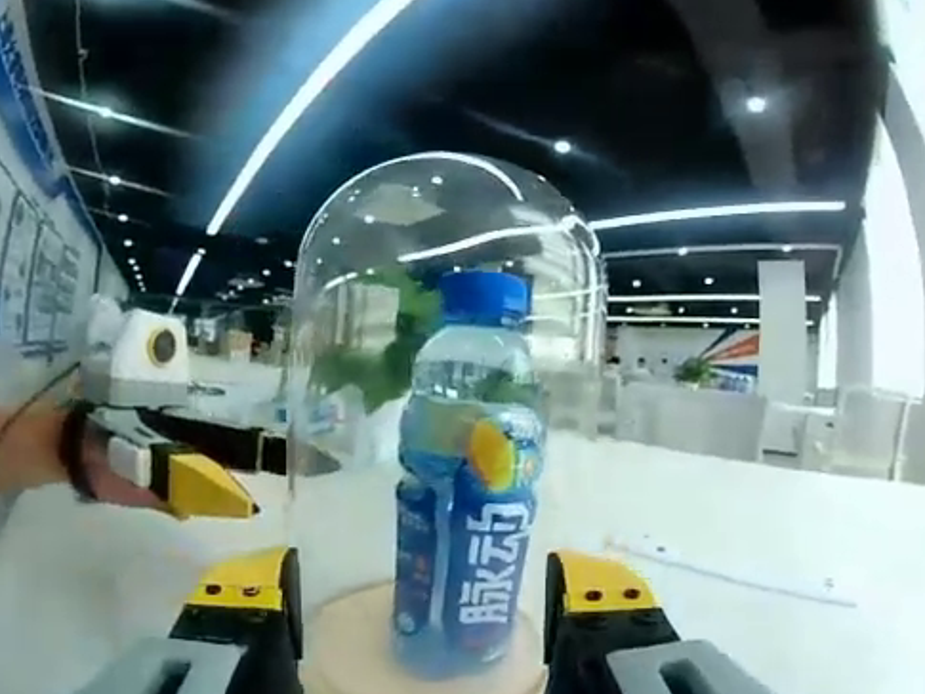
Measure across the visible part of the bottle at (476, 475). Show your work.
Actual size ≈ 5.9 cm
Edges: (405, 472), (537, 478)
Apparent size = √((537 - 405)² + (478 - 472)²) = 132 px
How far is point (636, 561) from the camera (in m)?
0.33
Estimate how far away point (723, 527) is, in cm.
37.6
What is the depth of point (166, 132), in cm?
266.5
